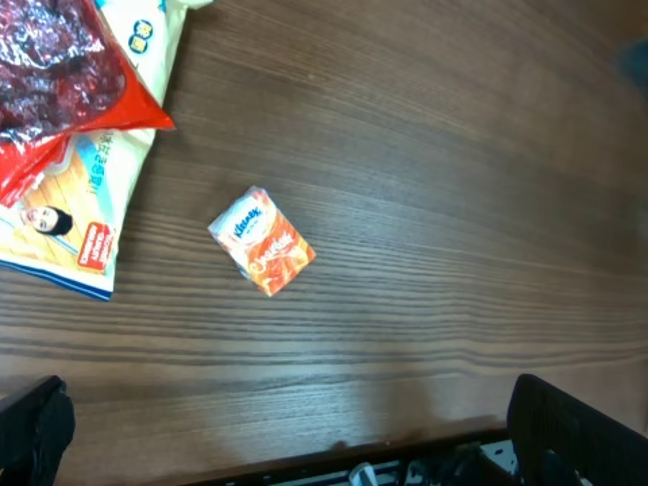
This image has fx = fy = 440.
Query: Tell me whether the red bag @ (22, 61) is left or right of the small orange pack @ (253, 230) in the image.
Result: left
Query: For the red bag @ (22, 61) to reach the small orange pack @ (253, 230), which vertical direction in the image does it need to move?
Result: down
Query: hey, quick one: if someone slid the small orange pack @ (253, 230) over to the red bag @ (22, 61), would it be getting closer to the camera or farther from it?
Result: closer
